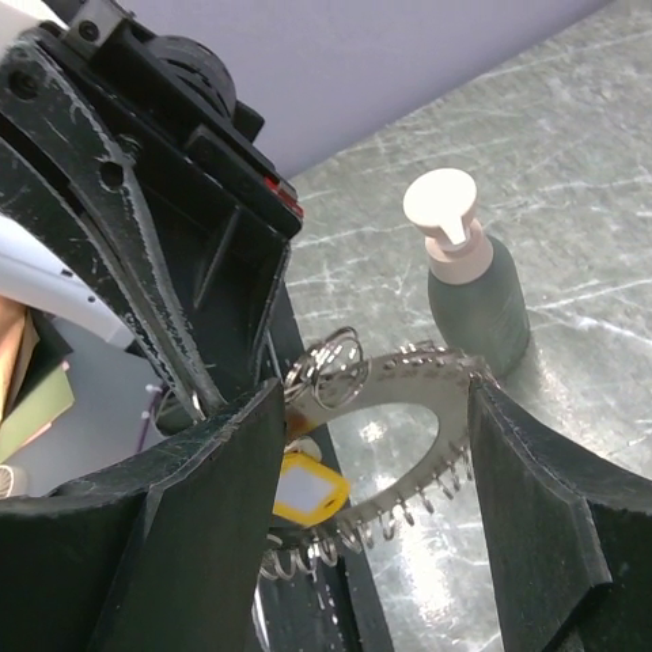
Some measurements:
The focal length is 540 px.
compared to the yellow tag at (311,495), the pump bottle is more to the right in this shot.
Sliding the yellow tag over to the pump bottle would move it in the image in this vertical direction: up.
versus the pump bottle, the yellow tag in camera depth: closer
